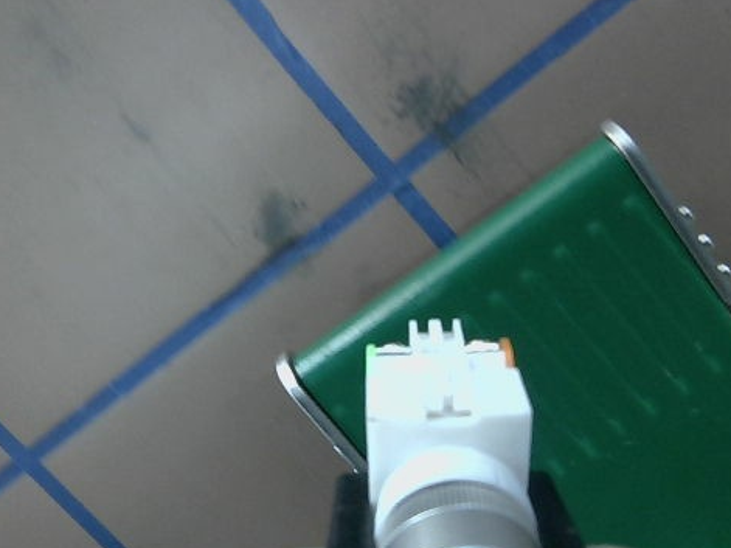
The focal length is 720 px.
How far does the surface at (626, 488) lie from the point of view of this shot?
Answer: 29.0cm
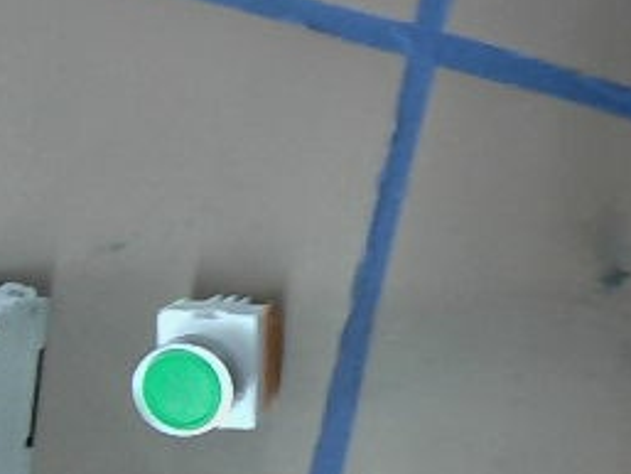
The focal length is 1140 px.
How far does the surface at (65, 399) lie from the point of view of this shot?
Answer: 40.1cm
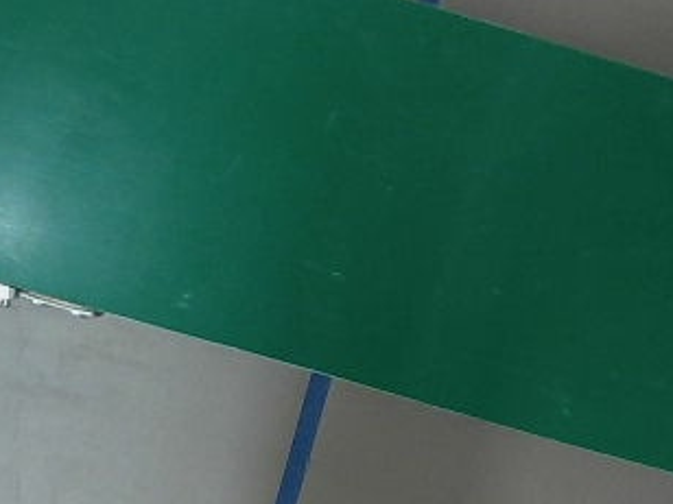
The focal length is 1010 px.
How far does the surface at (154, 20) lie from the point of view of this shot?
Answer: 38.5cm
